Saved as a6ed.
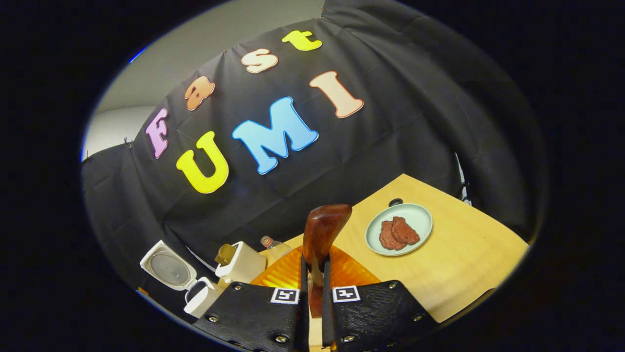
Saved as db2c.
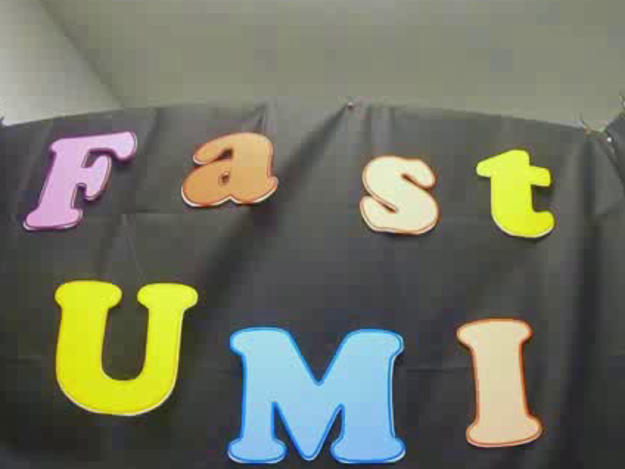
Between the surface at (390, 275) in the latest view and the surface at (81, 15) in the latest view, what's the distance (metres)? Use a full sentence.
A string stretched from the surface at (390, 275) in the latest view to the surface at (81, 15) in the latest view would measure 2.761m.
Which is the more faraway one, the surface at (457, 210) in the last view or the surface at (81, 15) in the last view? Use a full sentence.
Checking the surface at (457, 210) in the last view against the surface at (81, 15) in the last view, the farther from the camera turns out to be the surface at (81, 15) in the last view.
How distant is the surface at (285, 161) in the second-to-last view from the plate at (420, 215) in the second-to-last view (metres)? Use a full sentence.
The actual distance between the plate at (420, 215) in the second-to-last view and the surface at (285, 161) in the second-to-last view is close to 0.631m.
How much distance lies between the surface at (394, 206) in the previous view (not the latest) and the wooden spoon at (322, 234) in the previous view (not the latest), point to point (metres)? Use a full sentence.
The segment joining the surface at (394, 206) in the previous view (not the latest) and the wooden spoon at (322, 234) in the previous view (not the latest) has a length of 0.469m.
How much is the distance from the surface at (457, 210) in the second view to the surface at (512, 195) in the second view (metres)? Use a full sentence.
The distance from the surface at (457, 210) in the second view to the surface at (512, 195) in the second view is 0.166m.
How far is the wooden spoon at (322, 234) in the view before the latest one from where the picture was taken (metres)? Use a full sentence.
The scene depth at the wooden spoon at (322, 234) in the view before the latest one is 0.090m.
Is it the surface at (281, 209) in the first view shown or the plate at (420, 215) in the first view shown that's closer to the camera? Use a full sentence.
Out of the surface at (281, 209) in the first view shown and the plate at (420, 215) in the first view shown, closest to the camera is the plate at (420, 215) in the first view shown.
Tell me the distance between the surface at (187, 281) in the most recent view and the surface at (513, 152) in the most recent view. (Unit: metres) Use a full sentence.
A straight line from the surface at (187, 281) in the most recent view to the surface at (513, 152) in the most recent view would be 0.932m long.
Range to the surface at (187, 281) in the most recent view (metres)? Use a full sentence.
As far as I can tell, the surface at (187, 281) in the most recent view is 1.024m from the camera.
